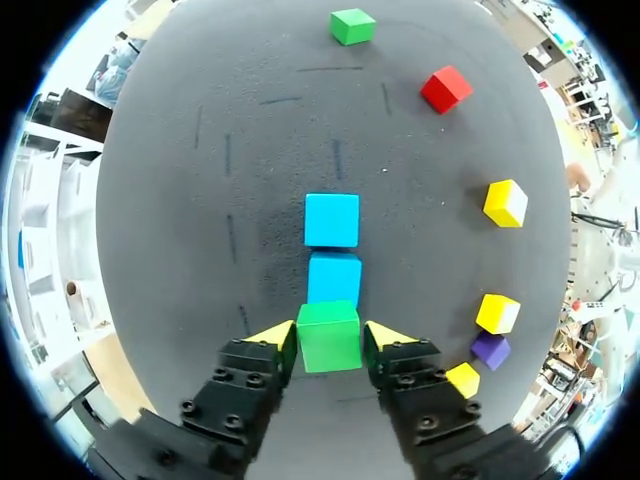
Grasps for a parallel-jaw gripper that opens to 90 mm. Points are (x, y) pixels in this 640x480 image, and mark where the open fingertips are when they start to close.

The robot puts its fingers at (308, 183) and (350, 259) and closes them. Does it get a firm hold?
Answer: No

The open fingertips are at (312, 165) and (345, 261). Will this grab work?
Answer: No

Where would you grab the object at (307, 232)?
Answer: [[291, 220], [368, 221]]

